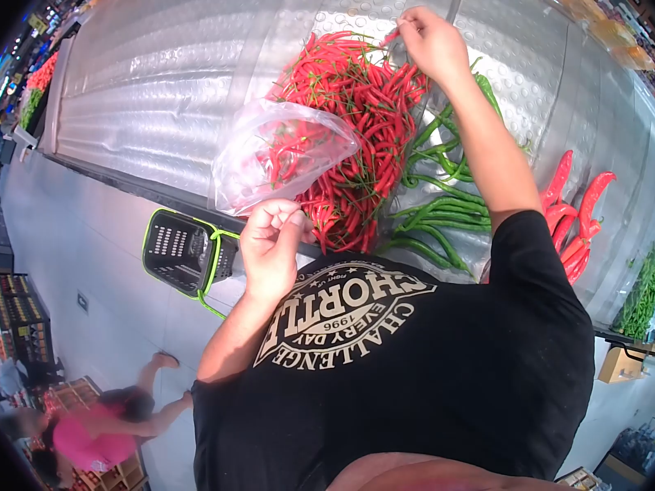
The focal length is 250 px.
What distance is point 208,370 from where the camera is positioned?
328mm

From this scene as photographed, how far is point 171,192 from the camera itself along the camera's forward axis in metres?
0.641

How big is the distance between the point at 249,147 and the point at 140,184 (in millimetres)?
475

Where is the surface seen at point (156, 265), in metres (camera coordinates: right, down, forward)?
(-0.964, 0.111, 1.178)

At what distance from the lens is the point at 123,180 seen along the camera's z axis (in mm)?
660

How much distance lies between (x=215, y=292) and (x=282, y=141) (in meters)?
0.862

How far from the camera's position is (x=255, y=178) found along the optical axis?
502 millimetres

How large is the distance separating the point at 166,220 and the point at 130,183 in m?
0.627

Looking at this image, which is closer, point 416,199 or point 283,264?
point 283,264

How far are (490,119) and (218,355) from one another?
0.508 meters

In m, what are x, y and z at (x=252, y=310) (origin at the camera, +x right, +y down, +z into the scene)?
(-0.097, 0.084, 0.309)

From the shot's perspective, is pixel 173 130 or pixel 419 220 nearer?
pixel 419 220

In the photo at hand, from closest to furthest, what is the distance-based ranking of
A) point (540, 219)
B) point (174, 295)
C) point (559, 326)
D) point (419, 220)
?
point (559, 326)
point (540, 219)
point (419, 220)
point (174, 295)

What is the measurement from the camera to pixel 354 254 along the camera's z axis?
0.545 meters

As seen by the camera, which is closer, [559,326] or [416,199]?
[559,326]

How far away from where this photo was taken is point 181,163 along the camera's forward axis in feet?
1.976

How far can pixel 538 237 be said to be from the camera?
0.232m

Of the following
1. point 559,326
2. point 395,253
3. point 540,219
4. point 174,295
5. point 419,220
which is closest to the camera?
point 559,326

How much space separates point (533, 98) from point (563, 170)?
17.5 centimetres

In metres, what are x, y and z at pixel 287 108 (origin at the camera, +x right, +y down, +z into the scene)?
(-0.065, -0.212, 0.348)

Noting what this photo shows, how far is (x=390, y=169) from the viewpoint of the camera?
44.8 cm

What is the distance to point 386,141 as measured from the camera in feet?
1.430

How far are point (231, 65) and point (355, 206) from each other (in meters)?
0.465
